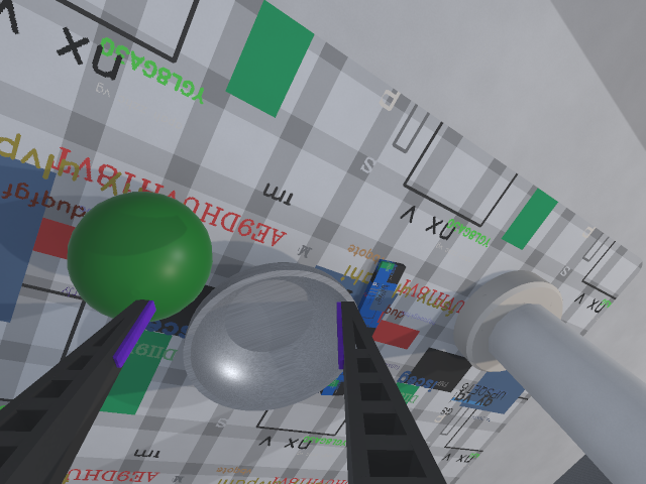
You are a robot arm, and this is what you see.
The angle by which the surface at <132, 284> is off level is 9 degrees.
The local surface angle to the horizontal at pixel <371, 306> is 0 degrees.
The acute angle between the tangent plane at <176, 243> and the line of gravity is 40 degrees.
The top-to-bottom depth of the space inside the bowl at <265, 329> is 2.7 cm.
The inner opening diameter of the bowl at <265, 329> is 9.5 cm.
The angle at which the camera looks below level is 58 degrees.
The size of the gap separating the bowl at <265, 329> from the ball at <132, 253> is 0.8 cm.
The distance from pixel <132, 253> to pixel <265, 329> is 11.6 cm.
